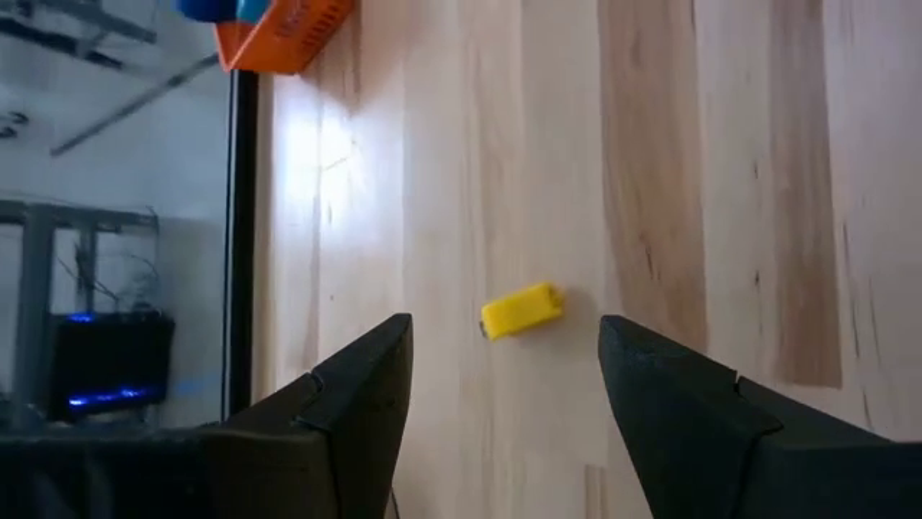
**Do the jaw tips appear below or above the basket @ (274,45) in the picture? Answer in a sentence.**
In the picture, the jaw tips are below the basket @ (274,45).

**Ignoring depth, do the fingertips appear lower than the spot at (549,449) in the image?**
No.

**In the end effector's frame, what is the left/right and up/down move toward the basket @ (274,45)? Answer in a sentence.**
Move the gripper 15.2 cm to the left and 9.0 cm up.

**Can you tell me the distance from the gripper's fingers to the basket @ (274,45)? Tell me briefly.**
33.1 cm away.

